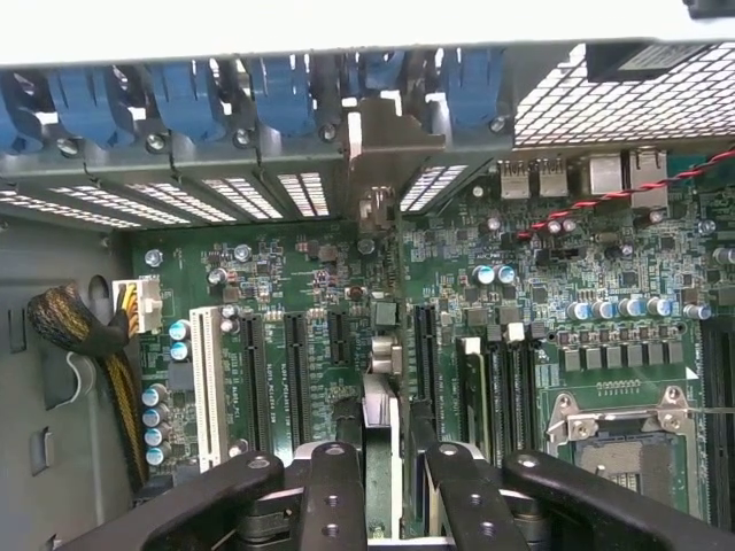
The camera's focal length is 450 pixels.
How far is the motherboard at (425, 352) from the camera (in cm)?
22.1
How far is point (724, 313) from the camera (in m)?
0.22
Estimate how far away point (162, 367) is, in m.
0.21
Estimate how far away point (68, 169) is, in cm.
10.5
